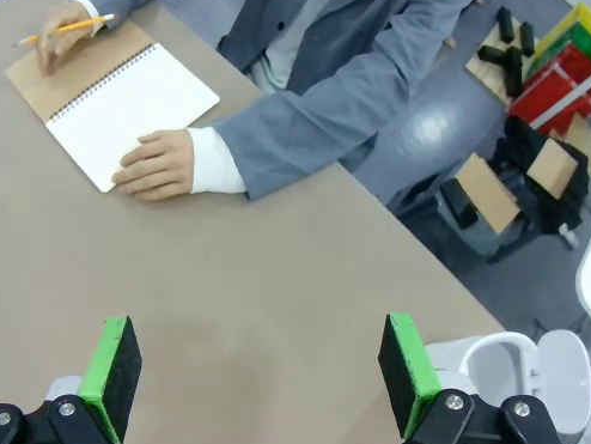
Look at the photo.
[INFO] the yellow pencil at 65,29 observed depth (inches): 19
[INFO] nearer item, the surface at 87,4 vs the surface at 483,135: surface at 87,4
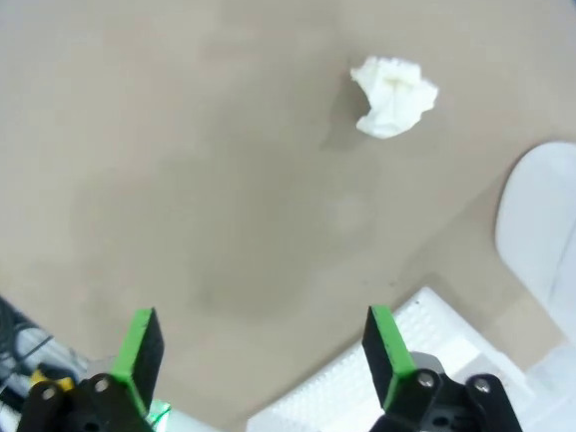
[INFO] the surface at 119,407 observed depth (inches): 3
[INFO] nearer item, the surface at 394,354 vs the paper at 394,96: surface at 394,354
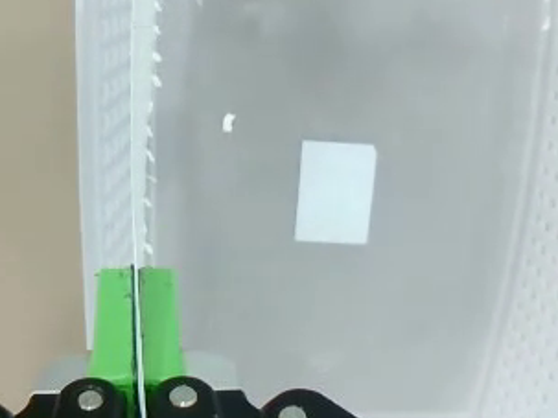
[INFO] the surface at 203,196 observed depth (inches): 12
[INFO] nearer item, the surface at 166,374 vs the surface at 238,323: surface at 166,374
